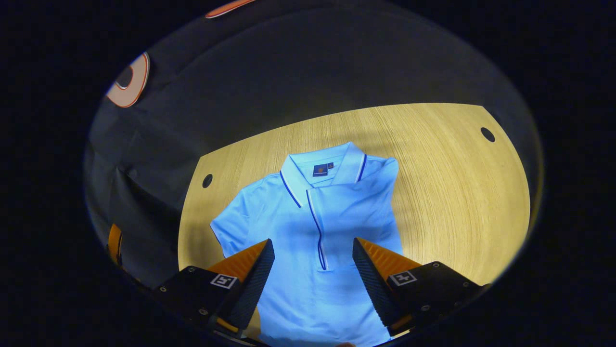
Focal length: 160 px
How far does the light blue polo shirt near (x=317, y=226) lie from the point of view of this shot? 23.6 centimeters
Give me the range from the camera to the spot at pixel (x=324, y=88). 28.6 centimeters
what is distance between the spot at pixel (x=345, y=254) and the spot at pixel (x=369, y=160) 18.5 centimeters
